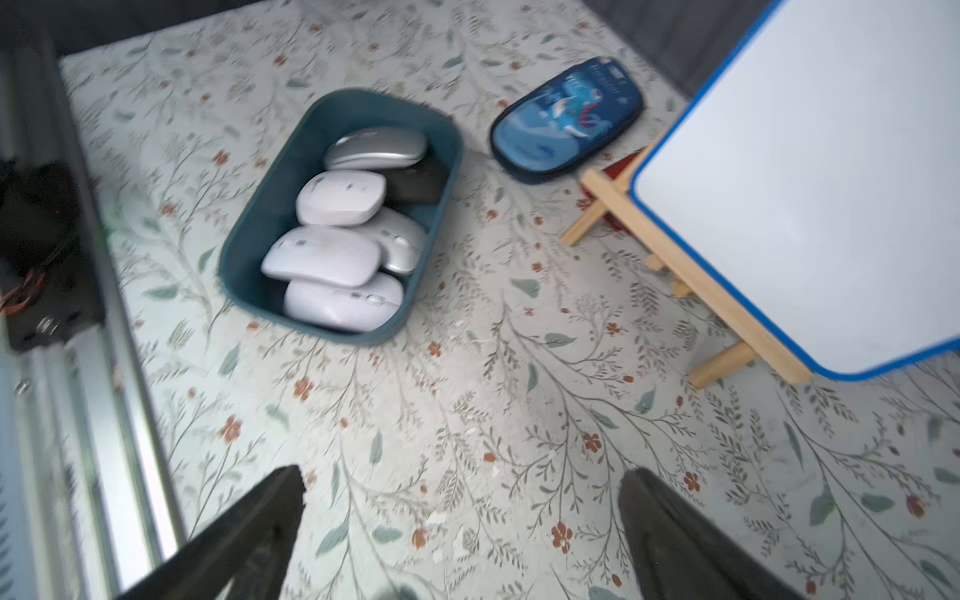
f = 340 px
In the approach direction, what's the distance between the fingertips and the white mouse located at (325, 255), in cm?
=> 22.2 cm
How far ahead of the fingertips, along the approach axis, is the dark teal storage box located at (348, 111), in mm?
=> 343 mm
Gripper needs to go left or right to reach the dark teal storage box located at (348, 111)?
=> left
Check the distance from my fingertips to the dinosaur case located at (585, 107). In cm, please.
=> 42.7 cm
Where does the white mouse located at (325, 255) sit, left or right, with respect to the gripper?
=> left
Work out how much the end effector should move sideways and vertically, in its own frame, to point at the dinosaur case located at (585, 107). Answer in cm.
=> 14.0 cm to the right, 9.5 cm up
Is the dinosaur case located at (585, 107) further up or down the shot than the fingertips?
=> up
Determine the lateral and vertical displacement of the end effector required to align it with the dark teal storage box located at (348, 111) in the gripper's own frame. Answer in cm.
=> 12.9 cm to the left, 9.1 cm up
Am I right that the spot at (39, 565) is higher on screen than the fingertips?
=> no
